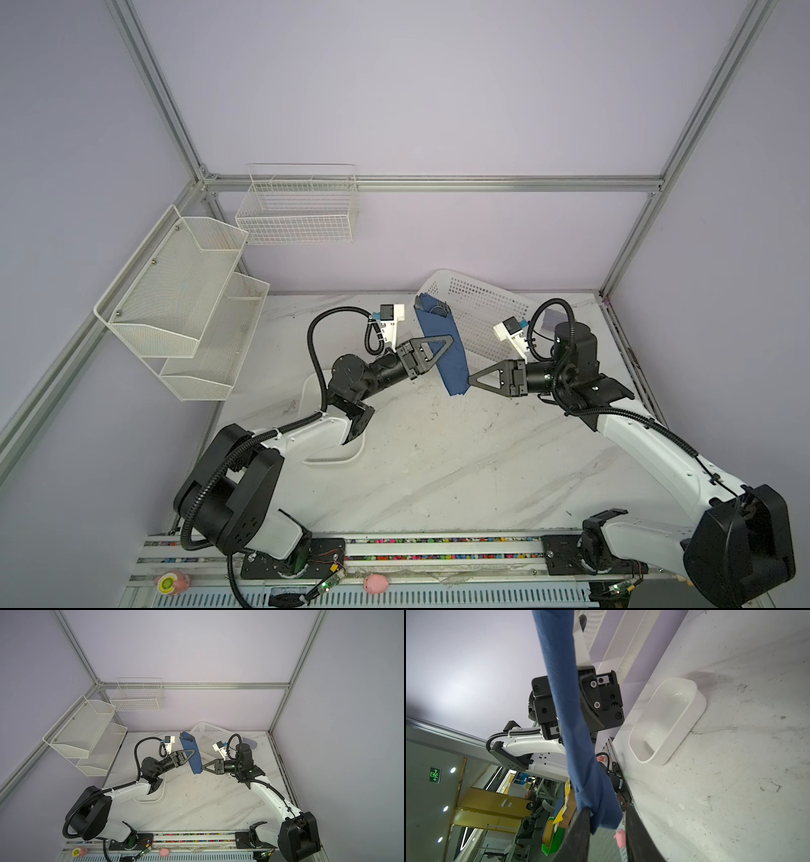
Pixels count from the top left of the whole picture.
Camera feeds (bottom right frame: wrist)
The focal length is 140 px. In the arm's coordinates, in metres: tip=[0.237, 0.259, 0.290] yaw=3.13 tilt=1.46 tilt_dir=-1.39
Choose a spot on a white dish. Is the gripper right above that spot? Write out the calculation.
White dish: at (667, 719)
Where the gripper would land: (604, 812)
Offset right in the image ≈ -0.027 m, ignoring height (the point only appears right of the landing spot because of the viewpoint)
Offset up in the image ≈ 0.337 m
Image right, in the arm's axes = (cos(yaw), sin(yaw)) = (cos(3.13), sin(3.13)) = (-1.000, 0.012)
Image up, in the arm's axes = (-sin(yaw), cos(yaw)) = (-0.012, -1.000)
Move = offset right × image right + offset up × image up = -0.027 × (-1.000, 0.012) + 0.337 × (-0.012, -1.000) = (0.023, -0.337) m
Goal = tip + move = (0.237, 0.259) + (0.023, -0.337) = (0.260, -0.078) m
Distance to move = √(0.023² + (-0.337)²) = 0.338 m
Lined up (within 0.02 m)? 0.338 ≥ 0.02, so no
